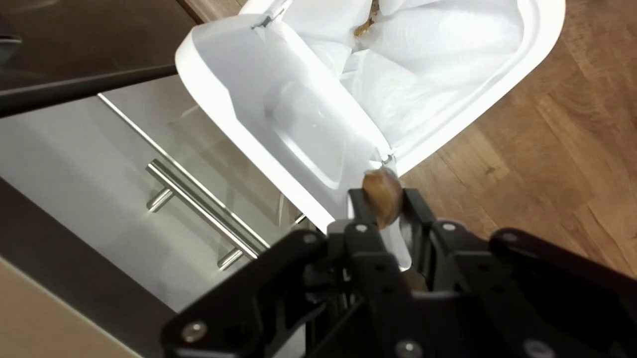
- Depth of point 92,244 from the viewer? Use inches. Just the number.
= 8.7
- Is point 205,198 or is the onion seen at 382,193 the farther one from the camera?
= point 205,198
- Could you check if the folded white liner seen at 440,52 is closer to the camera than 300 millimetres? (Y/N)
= N
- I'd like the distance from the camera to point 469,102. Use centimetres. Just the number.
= 49.8
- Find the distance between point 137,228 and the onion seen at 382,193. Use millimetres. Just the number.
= 188
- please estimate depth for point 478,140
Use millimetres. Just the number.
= 1118
